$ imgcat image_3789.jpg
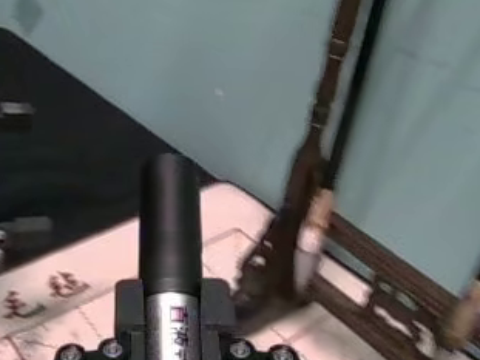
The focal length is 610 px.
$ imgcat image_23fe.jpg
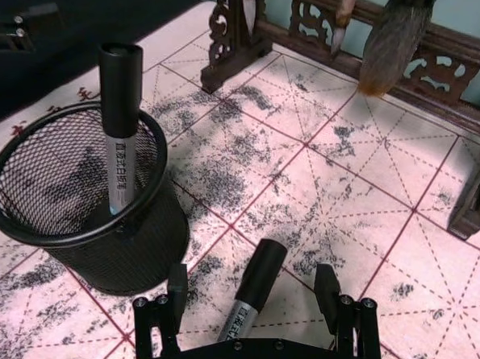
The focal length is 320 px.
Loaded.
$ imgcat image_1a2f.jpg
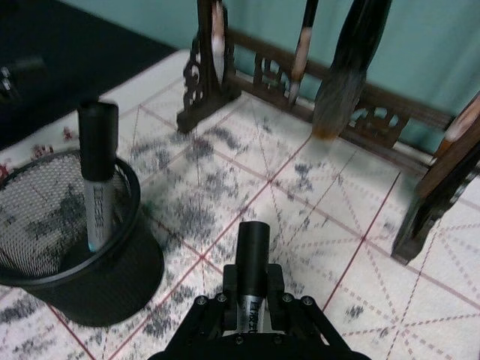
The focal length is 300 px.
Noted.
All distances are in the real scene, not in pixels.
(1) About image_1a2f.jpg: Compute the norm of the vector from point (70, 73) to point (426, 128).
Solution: 17.5 inches
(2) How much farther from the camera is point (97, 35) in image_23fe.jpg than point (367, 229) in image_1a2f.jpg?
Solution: 4.9 inches
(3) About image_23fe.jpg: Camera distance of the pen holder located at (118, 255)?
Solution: 6.4 inches
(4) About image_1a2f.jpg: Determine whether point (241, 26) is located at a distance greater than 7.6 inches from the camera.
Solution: yes
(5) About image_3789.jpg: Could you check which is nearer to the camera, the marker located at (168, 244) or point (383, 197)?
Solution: the marker located at (168, 244)
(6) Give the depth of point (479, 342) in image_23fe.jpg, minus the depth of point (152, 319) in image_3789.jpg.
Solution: 1.1 inches
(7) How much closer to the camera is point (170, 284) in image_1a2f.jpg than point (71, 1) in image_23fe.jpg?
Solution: 8.1 inches
